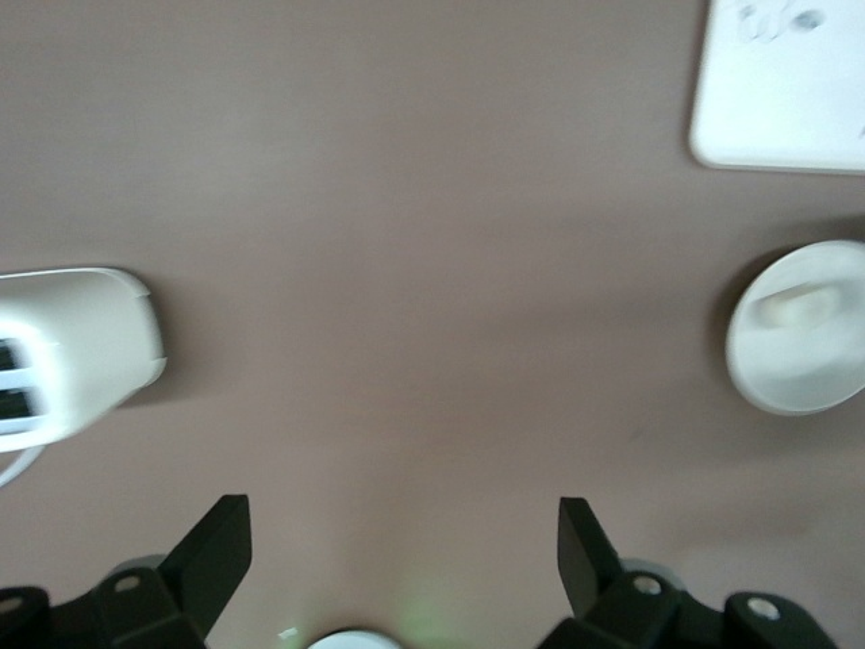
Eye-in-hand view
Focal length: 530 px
What forward advance puts the fingertips level with the toaster? A rough figure will do. -> About 261 mm
what's the in-plane offset to the toaster from the tool tip's line
A rough figure will do. -> Left 290 mm; up 23 mm
